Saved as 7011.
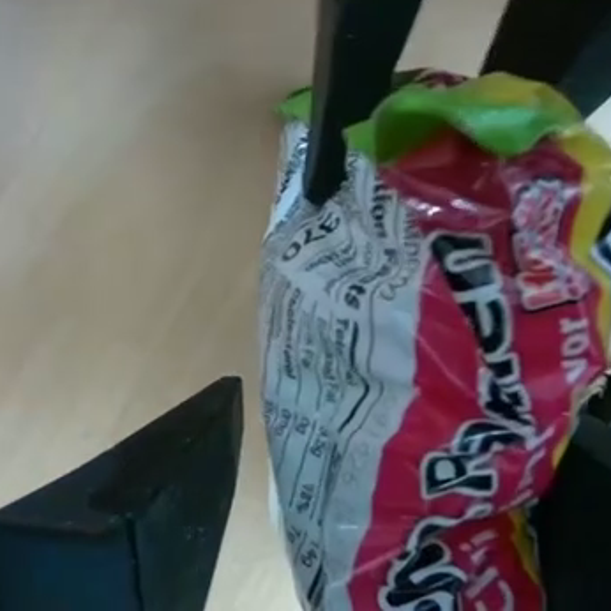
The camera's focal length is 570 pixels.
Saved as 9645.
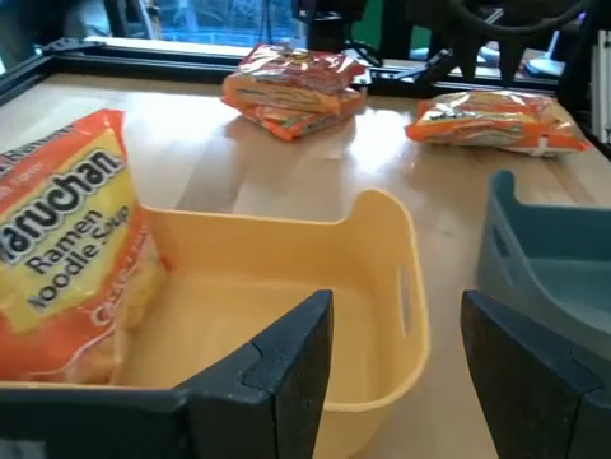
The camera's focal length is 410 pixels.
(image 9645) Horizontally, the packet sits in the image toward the right.
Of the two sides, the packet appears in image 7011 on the right.
